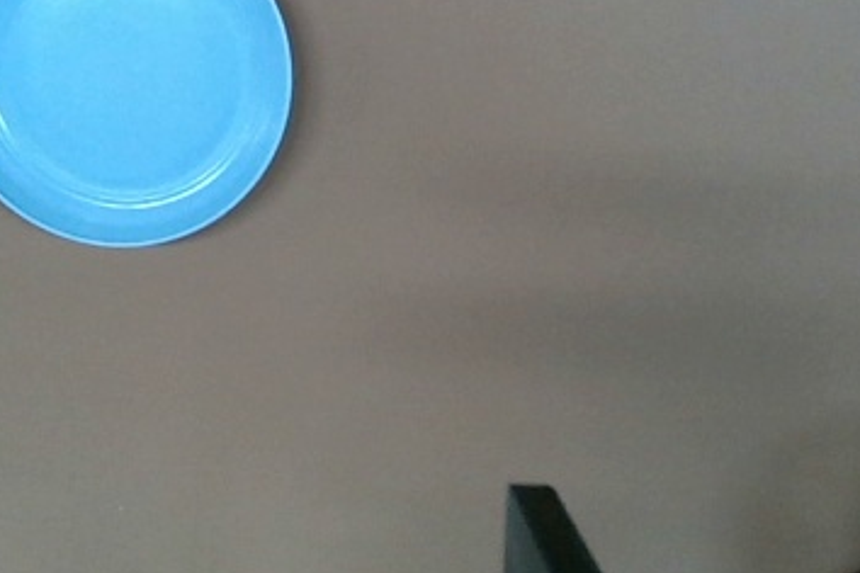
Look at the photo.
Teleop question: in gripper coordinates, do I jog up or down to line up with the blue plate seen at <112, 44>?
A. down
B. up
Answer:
B. up
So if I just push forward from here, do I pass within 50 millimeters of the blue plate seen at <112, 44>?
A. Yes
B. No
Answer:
B. No
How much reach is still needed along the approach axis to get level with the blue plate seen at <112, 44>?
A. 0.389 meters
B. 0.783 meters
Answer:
A. 0.389 meters
